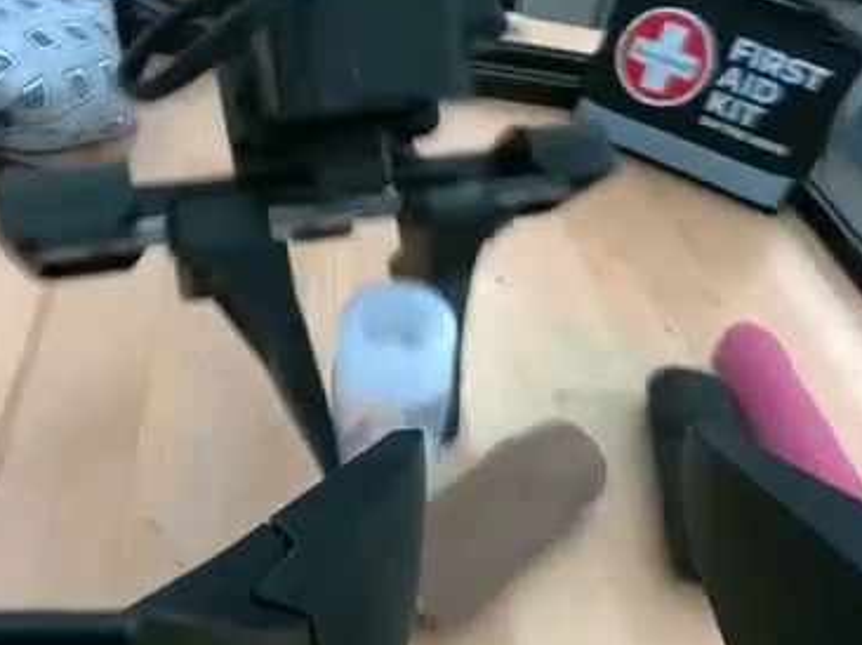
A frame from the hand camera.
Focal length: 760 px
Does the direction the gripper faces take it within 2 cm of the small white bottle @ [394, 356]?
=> no
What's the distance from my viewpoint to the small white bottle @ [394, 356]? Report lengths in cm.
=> 17.1 cm
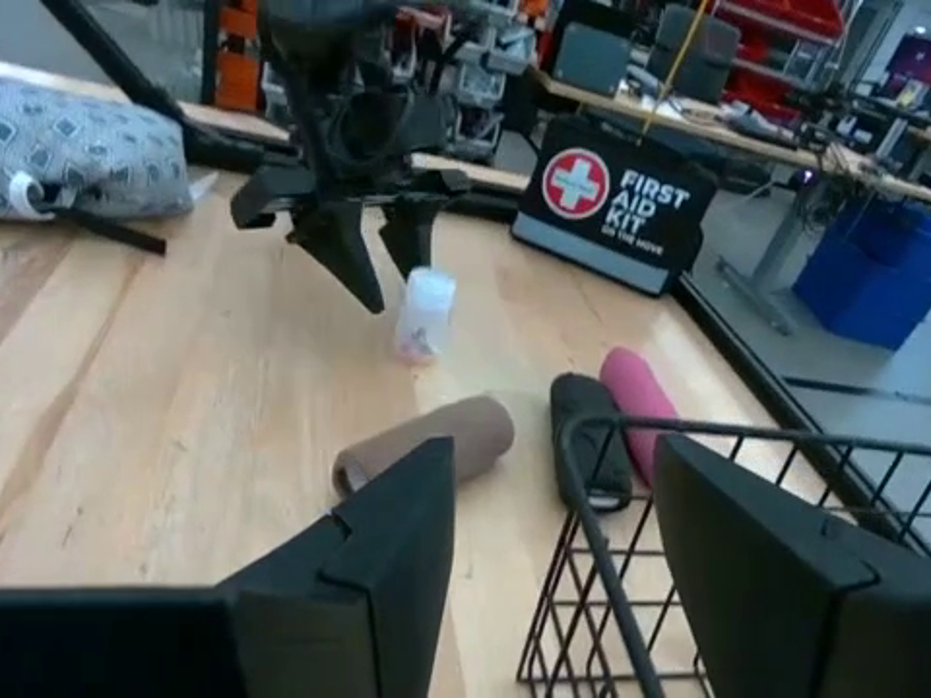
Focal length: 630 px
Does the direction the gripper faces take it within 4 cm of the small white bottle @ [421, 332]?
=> no
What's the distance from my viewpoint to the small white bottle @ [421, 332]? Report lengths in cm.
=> 42.8 cm
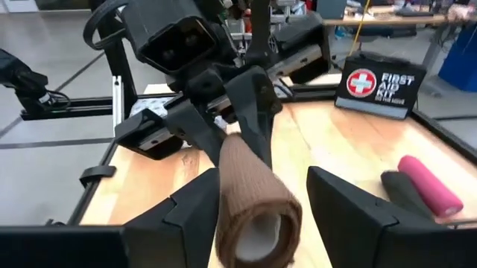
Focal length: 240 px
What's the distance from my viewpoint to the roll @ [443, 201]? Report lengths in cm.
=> 36.5 cm
